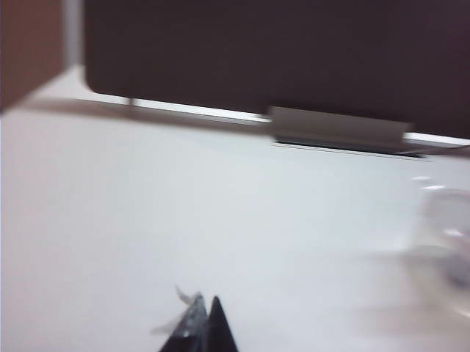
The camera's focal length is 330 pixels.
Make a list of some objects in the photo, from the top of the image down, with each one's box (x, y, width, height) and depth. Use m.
- black monitor: [84, 0, 386, 138], 0.776 m
- brown box: [0, 0, 64, 109], 0.747 m
- clear plastic cup: [406, 186, 64, 131], 0.429 m

